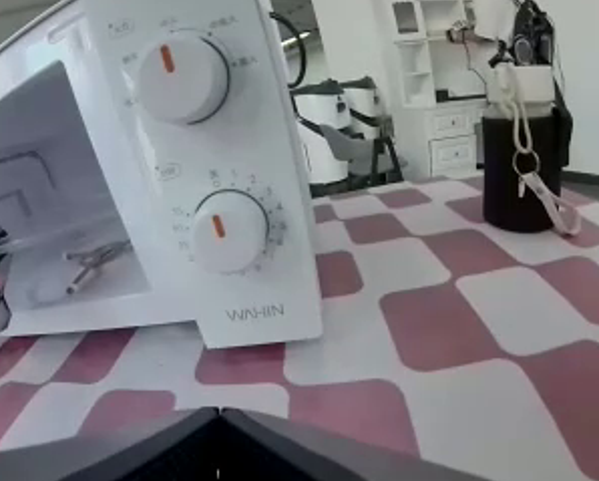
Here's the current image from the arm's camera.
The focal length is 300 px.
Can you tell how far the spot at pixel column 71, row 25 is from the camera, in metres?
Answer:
approx. 0.125 metres
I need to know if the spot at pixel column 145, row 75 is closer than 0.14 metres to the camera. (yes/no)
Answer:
yes
